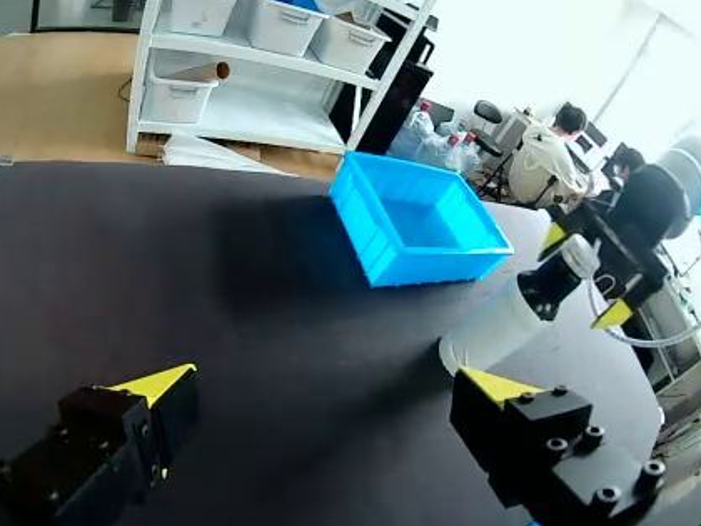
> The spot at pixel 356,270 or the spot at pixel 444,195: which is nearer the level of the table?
The spot at pixel 356,270.
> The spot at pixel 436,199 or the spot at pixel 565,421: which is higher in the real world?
The spot at pixel 565,421.
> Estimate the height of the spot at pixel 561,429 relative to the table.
About 23.2 cm.
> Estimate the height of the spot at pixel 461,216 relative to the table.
About 3.8 cm.
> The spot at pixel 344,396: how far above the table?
About 0.0 cm.
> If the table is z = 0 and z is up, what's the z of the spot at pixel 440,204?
About 2.2 cm.
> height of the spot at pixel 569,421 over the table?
About 23.4 cm.
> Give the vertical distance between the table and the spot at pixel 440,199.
About 2.7 cm.
